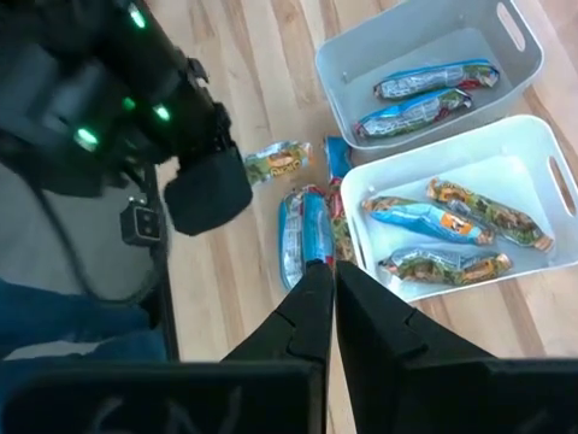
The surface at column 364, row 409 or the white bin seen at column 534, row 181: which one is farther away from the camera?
white bin seen at column 534, row 181
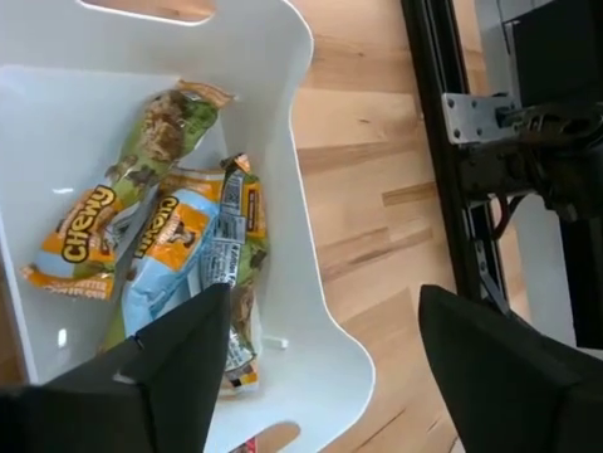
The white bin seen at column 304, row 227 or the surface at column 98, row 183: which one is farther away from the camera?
white bin seen at column 304, row 227
